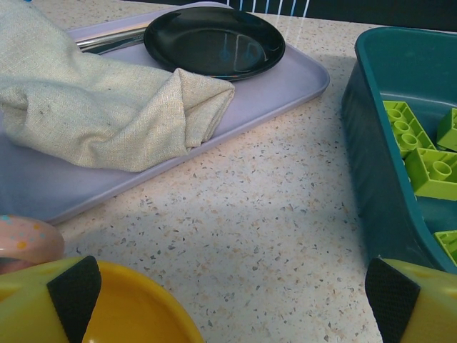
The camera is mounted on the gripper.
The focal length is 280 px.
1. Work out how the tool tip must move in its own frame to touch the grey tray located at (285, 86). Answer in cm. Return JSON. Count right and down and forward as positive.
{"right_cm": 5.2, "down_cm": -2.2, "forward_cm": 22.4}
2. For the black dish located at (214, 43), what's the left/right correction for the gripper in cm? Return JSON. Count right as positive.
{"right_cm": -2.2}
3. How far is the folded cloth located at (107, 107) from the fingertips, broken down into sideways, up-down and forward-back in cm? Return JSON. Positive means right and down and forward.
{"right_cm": -9.6, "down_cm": -2.0, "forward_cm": 14.0}
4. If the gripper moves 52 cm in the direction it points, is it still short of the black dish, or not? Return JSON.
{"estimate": false}
